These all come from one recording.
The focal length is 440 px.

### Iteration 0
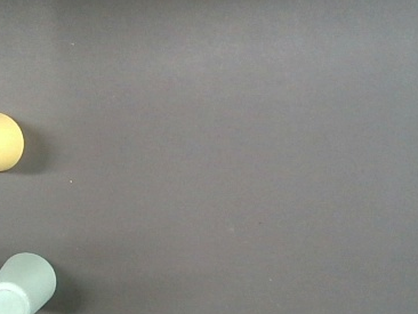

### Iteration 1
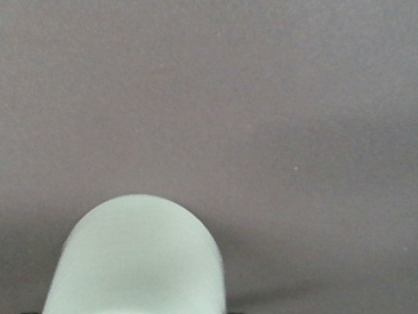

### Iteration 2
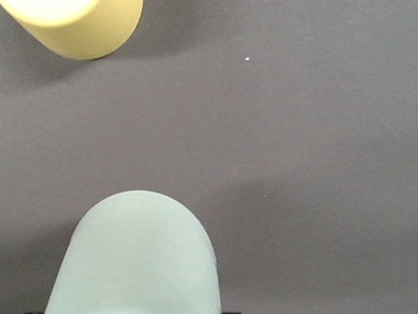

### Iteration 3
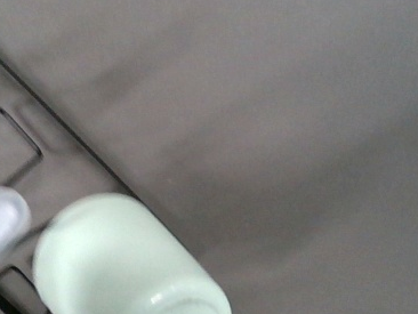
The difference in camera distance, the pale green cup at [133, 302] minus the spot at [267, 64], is -0.16 m.
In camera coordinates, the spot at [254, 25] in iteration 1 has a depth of 0.18 m.
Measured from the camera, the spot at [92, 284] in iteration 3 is 0.16 m away.
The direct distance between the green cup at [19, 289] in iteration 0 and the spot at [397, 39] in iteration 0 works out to 0.54 m.
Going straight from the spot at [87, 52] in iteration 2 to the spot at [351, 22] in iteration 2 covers 0.16 m.
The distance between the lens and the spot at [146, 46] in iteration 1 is 0.18 m.
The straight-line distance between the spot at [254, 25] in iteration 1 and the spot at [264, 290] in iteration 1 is 0.11 m.
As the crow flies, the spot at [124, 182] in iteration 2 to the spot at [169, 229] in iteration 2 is 0.13 m.
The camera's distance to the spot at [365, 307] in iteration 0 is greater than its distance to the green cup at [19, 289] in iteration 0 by 0.14 m.
